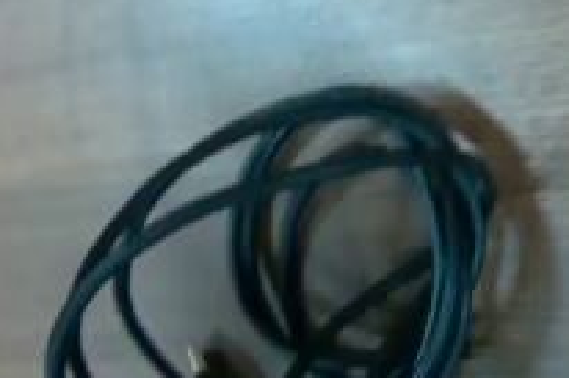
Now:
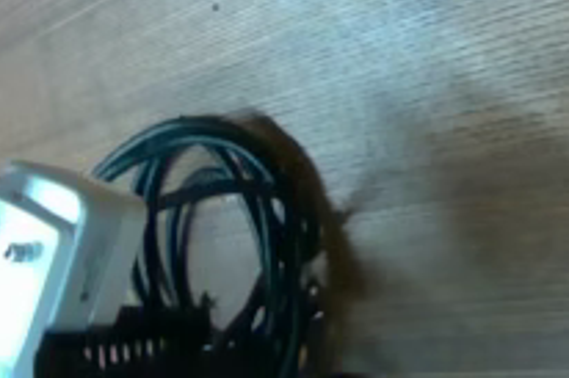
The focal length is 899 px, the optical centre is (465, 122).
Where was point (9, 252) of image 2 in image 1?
moved
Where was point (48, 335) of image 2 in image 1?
moved
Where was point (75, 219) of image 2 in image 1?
moved
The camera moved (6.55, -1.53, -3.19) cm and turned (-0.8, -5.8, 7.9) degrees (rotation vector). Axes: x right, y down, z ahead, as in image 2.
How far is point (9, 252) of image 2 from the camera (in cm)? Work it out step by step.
In image 1: it moved, so can't triangulate
Depth ≈ 23.7 cm
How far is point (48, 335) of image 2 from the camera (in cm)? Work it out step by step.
In image 1: it moved, so can't triangulate
Depth ≈ 24.5 cm
